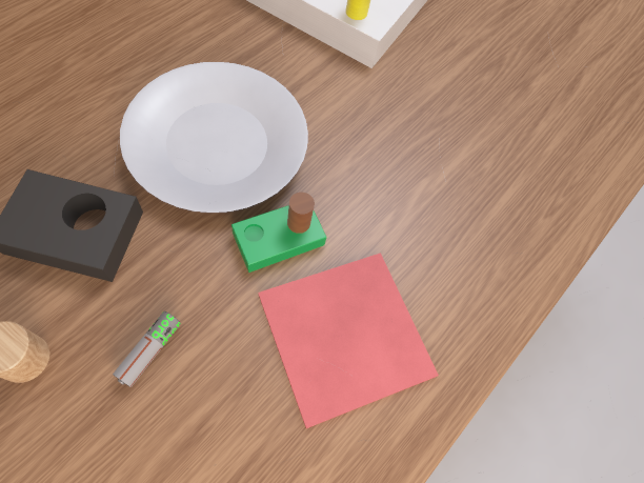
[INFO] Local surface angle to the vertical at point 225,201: 67°
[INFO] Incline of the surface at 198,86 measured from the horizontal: 24°
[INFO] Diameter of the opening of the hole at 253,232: 14 millimeters
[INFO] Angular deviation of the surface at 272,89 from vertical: 67°
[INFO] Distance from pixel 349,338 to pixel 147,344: 133 millimeters
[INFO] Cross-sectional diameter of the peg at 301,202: 17 millimeters
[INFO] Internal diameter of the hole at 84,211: 29 millimeters
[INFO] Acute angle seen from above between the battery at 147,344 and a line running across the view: 58°
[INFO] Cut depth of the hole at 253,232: 3 millimeters
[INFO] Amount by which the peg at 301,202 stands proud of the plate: 29 millimeters
